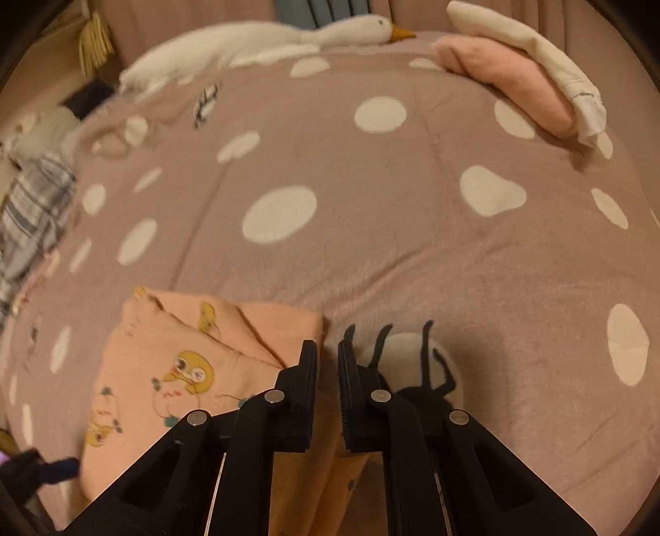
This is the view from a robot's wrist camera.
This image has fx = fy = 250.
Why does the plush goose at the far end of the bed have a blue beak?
Its beak is orange, not blue.
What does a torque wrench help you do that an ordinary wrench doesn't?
It lets you tighten a bolt to a specific, measured torque.
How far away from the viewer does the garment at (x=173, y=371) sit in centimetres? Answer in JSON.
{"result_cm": 12.6}
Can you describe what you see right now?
My black gripper is over a bed with a spotted cover, next to a peach cloth with a cartoon print, with a white plush goose and more fabric at the far end.
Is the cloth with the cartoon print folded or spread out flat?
Folded
